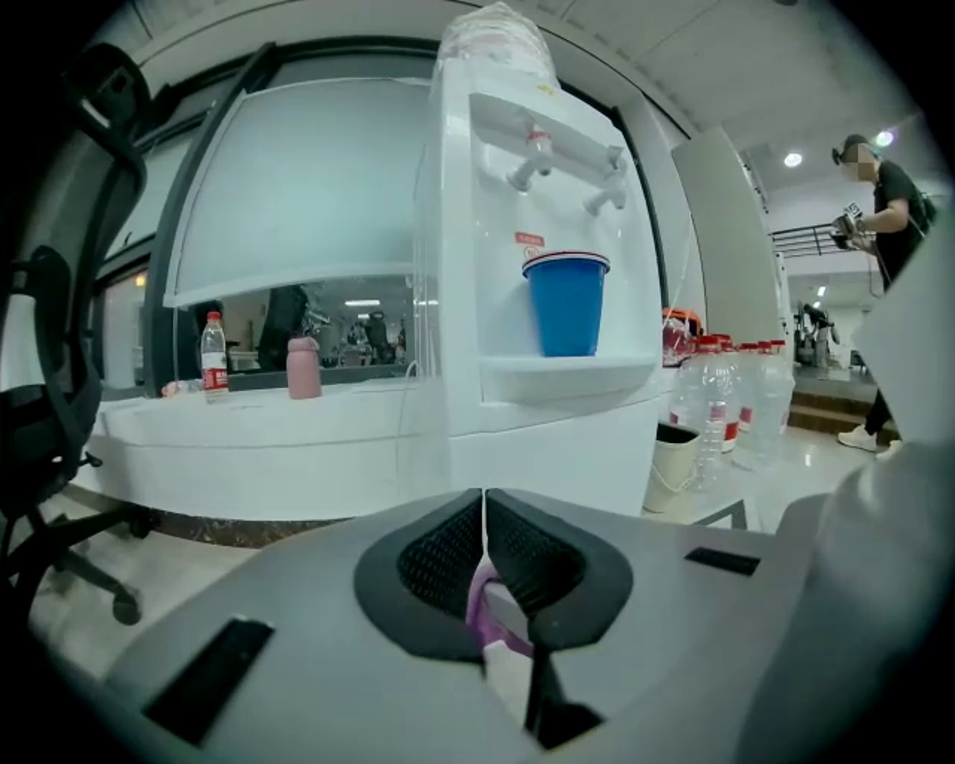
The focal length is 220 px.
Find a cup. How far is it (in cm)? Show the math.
Pixel: (566, 303)
Edges: (531, 304), (602, 304)
Apparent size = 602 - 531 = 71 px
Actual size: about 5.6 cm
Distance from the camera = focal length * actual size / apparent size = 220 * 5.6 / 71 = 17.4 cm
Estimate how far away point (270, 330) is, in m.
0.66
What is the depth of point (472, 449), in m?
0.17
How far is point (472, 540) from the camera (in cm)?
9.0
